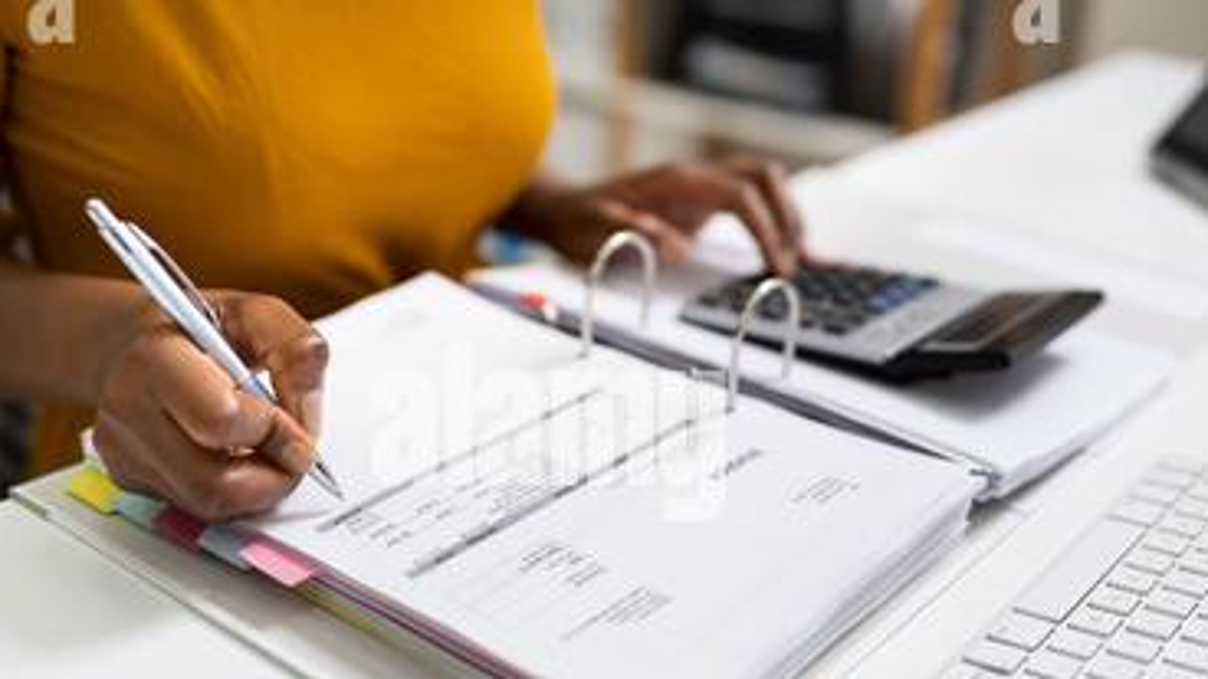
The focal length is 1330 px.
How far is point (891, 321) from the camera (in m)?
0.797
